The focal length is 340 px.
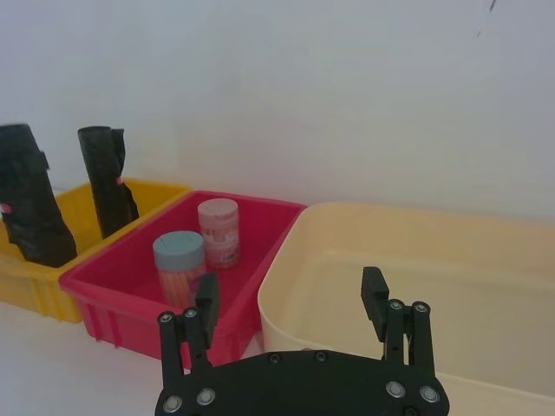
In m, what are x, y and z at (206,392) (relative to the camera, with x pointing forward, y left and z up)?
(0.105, 0.022, -0.057)

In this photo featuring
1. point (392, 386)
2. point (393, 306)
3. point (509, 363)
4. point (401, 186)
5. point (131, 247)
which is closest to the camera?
point (392, 386)

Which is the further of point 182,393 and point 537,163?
point 537,163

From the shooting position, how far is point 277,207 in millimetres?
453

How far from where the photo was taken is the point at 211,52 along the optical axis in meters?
0.477

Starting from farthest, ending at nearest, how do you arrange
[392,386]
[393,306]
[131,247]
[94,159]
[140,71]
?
[140,71]
[94,159]
[131,247]
[393,306]
[392,386]

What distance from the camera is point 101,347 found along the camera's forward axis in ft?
1.042

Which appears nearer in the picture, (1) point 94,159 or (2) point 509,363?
(2) point 509,363

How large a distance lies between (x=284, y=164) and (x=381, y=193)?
14.7 centimetres

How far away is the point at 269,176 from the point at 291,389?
43.1 centimetres

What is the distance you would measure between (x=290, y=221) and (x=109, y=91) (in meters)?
0.374

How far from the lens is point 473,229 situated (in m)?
0.406

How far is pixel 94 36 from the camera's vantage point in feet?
1.718

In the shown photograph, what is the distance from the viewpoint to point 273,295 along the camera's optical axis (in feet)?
1.048

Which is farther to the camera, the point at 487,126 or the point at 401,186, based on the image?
the point at 401,186

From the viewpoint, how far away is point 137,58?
51.6 cm

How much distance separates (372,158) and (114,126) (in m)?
0.431

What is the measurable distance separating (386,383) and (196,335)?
0.250ft

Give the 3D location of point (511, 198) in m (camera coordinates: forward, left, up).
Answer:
(0.425, -0.292, 0.013)

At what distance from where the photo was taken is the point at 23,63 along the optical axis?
0.588 m

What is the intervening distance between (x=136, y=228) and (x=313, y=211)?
0.213 meters

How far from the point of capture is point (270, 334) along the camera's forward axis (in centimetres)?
25.0

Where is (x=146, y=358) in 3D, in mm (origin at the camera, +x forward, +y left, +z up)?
(307, 119, -136)
